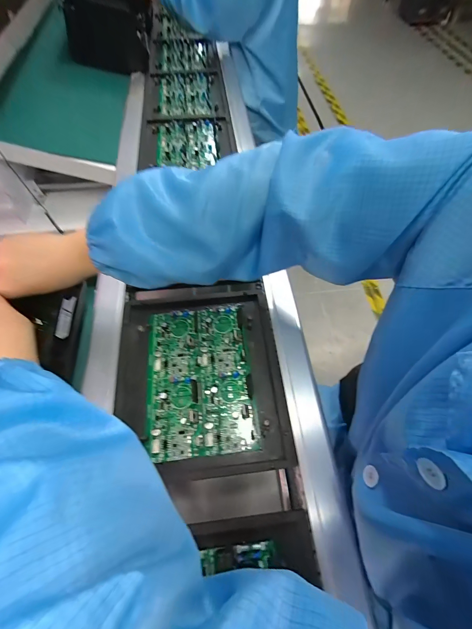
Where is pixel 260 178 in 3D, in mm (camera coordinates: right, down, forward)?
(24, -135, 277)

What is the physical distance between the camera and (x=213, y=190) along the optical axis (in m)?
0.287

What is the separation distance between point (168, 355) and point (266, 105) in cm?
109.8

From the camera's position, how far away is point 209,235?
1.005ft

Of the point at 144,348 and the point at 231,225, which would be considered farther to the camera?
the point at 144,348

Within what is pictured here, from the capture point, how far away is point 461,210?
0.697 ft

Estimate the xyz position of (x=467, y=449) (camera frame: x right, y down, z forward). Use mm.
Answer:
(134, 78, 161)

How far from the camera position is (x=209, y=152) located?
2.198ft

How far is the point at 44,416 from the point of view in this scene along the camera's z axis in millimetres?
183

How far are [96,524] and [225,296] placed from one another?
357 millimetres

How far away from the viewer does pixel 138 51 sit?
82.8 cm

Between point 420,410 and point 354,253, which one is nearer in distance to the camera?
point 420,410

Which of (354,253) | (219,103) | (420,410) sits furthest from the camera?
(219,103)

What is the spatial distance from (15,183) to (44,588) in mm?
771

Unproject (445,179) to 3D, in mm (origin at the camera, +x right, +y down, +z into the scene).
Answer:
(159, -103, 212)

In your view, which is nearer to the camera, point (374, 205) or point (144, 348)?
point (374, 205)

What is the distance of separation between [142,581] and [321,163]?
0.320 meters

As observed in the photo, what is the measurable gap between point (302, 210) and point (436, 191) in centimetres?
10.6

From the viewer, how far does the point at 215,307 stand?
46.7 centimetres

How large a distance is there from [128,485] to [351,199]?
0.286m

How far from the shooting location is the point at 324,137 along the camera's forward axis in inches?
10.81

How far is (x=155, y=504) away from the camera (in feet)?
0.632

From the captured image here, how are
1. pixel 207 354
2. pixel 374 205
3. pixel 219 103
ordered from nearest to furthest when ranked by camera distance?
pixel 374 205, pixel 207 354, pixel 219 103
